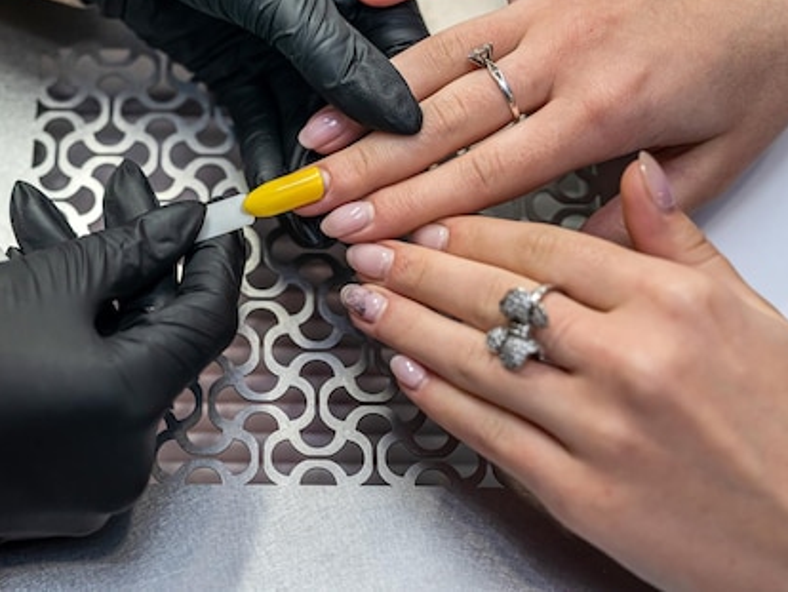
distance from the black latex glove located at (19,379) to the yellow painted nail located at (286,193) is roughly 111 mm
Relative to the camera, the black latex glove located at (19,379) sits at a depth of 427 mm.
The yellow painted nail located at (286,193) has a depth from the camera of 481 mm.
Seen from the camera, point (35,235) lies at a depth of 480 mm.
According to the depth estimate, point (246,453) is 485 mm from the camera.
